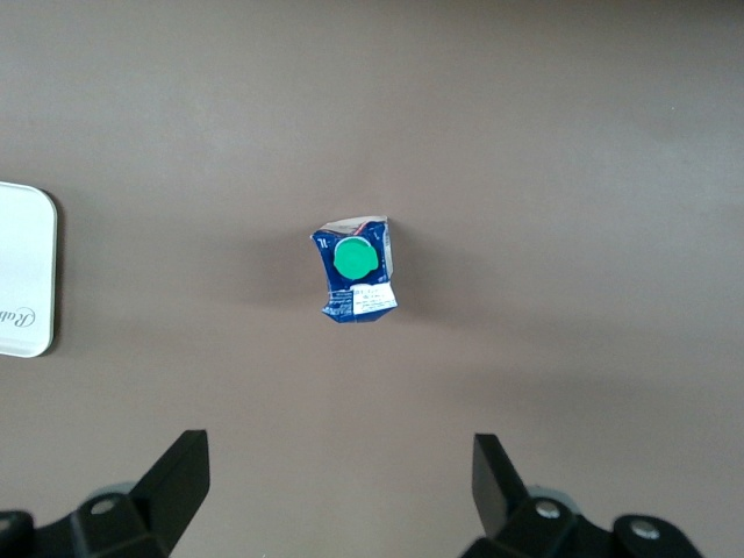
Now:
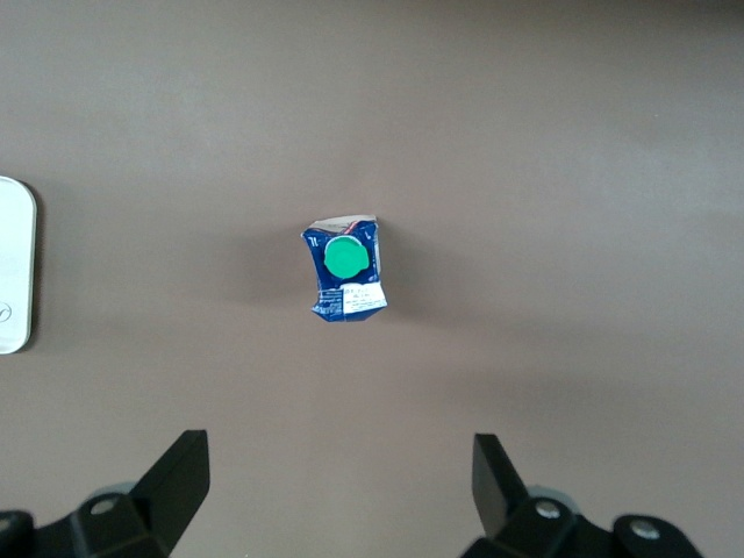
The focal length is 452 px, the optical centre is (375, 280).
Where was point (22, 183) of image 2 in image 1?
[43, 191]
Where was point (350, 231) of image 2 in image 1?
[359, 232]
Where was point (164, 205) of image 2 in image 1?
[178, 209]
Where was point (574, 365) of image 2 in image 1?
[591, 365]
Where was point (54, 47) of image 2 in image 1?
[71, 58]
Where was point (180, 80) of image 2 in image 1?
[192, 87]
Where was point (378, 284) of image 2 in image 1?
[388, 284]
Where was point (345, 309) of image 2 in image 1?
[356, 310]
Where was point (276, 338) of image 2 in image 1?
[289, 340]
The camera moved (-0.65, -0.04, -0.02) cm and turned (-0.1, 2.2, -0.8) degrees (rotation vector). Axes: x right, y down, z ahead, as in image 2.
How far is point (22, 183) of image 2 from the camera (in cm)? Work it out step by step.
Same point in image 1: (43, 191)
Lens distortion: small
With the camera's turn undone = (43, 191) rotated by (0.1, -2.2, 0.8) degrees = (17, 183)
Shift in x = 17 - 22 = -5 px, too small to triangulate
Estimated depth ~ 53.7 cm
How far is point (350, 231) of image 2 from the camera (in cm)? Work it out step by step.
Same point in image 1: (359, 232)
Lens distortion: small
With the camera's turn undone = (359, 232) rotated by (0.1, -2.2, 0.8) degrees = (342, 231)
Shift in x = 342 - 350 = -8 px, too small to triangulate
Estimated depth ~ 36.8 cm
